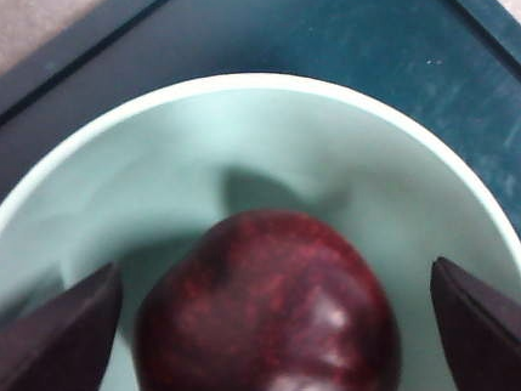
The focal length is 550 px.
Operator: Up or down, in the image from the gripper's camera, to point the fingers at the dark tray seen at (x=391, y=11)?
Robot: up
Operator: Can you see if the dark tray seen at (x=391, y=11) is left of the fingertips? Return a boolean.
Robot: false
Operator: Give the distance from the end effector fingertips to the teal bowl seen at (x=247, y=131). Report lengths in centimetres. No need to be exact. Write numbers in words.
Robot: four centimetres
Operator: How far do the arm's fingertips sit from the plum seen at (x=267, y=329) in centimetres? No need to be exact. Write numbers in words.
Robot: two centimetres
Operator: remaining TCP advance to the dark tray seen at (x=391, y=11) in centimetres? No need to be exact. Write numbers in words.
Robot: nine centimetres
